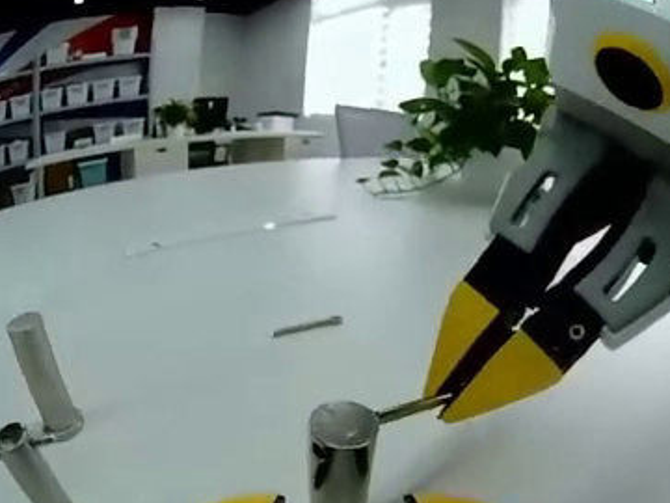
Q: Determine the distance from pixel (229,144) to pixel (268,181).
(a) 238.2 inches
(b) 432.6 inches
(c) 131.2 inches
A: c
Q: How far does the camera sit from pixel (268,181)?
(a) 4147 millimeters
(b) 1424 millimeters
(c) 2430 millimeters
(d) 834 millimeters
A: d
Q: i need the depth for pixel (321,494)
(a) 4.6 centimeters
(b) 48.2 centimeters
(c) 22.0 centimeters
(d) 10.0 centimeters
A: d
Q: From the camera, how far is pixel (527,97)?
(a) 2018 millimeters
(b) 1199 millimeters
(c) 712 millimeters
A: c
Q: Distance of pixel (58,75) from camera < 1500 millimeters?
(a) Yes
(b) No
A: b
